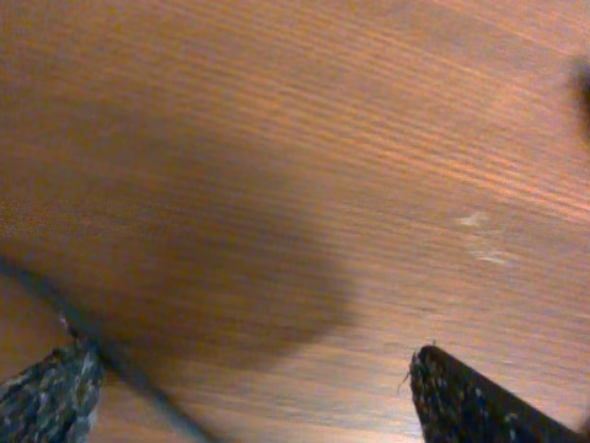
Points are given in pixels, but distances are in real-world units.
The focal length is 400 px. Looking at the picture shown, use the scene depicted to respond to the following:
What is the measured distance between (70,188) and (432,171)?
0.106 m

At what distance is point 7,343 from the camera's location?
3.64 inches

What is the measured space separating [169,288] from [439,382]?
0.225ft

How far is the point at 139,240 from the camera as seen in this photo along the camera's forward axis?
103 millimetres

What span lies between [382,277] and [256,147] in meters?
0.053

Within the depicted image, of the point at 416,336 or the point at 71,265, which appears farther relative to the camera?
the point at 416,336

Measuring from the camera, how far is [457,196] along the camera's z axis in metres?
0.130

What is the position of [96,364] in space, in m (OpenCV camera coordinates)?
(-0.047, 0.034, 0.091)

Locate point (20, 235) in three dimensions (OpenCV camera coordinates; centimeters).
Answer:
(-7.0, 0.4, 9.6)

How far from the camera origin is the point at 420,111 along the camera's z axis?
130 mm

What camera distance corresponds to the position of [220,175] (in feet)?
0.364

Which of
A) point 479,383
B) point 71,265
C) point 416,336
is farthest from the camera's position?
point 416,336

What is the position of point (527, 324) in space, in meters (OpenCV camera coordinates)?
(0.074, 0.033, 0.132)

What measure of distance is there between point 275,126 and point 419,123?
1.85 inches

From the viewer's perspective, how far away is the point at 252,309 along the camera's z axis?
4.30 inches

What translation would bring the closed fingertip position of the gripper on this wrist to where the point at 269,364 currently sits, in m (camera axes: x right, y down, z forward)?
(0.001, 0.005, 0.014)

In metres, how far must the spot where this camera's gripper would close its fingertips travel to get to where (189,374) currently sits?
0.022

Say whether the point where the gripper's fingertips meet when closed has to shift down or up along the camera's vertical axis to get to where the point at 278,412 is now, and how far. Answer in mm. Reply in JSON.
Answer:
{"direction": "down", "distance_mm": 18}

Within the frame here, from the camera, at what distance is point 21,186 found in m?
0.097

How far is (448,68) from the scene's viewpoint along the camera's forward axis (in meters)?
0.135

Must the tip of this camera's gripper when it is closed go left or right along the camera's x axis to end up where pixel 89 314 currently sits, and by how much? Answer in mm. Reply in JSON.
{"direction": "left", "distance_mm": 44}

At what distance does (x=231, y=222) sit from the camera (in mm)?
110

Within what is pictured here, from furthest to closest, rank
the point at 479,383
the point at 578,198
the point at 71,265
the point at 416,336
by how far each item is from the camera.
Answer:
1. the point at 578,198
2. the point at 416,336
3. the point at 71,265
4. the point at 479,383

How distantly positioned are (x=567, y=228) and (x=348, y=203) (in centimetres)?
7.8

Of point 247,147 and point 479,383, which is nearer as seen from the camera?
point 479,383

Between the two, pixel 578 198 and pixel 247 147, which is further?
pixel 578 198
